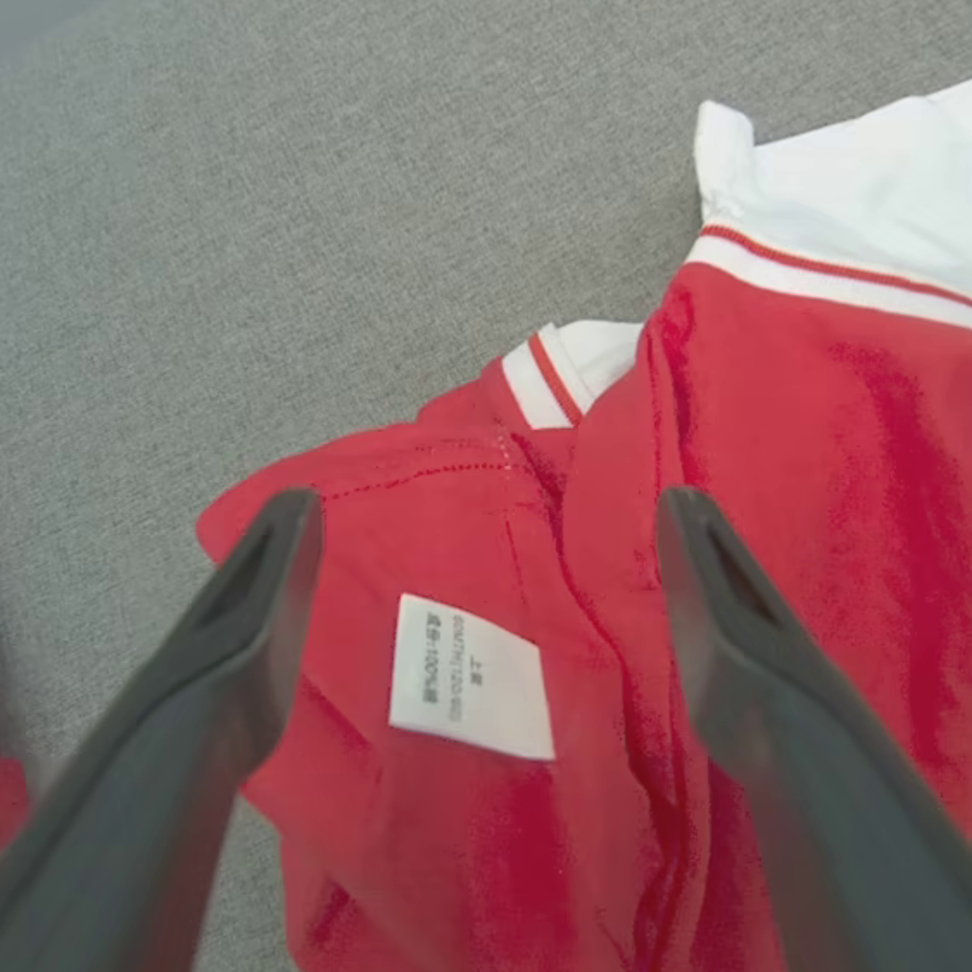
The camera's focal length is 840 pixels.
What's the depth of the white label in this frame? A rough figure will do.

Approximately 6 inches

Quick check: the white label wider than 2 inches? (Y/N)

N

